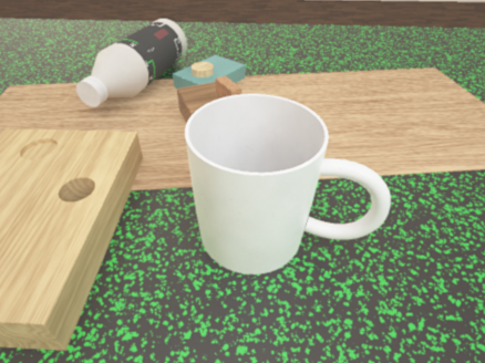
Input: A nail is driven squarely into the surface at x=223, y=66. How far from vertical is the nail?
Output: around 0 degrees
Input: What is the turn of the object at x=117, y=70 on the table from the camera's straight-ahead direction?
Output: around 18 degrees
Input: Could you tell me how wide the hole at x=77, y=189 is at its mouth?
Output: around 25 mm
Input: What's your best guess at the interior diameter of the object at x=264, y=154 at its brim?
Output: around 78 mm
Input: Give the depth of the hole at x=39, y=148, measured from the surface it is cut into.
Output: around 5 mm
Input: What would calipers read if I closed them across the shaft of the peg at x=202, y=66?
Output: around 28 mm
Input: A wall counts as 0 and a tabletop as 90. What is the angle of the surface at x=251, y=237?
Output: around 2 degrees
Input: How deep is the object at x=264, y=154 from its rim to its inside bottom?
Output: around 87 mm
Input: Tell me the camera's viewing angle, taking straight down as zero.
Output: around 47 degrees
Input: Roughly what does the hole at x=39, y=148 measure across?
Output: around 29 mm
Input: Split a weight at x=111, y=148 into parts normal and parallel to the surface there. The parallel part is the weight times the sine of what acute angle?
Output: around 0 degrees
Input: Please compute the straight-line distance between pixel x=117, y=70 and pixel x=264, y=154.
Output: around 209 mm
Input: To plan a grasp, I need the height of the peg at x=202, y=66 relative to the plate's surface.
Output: around 9 mm
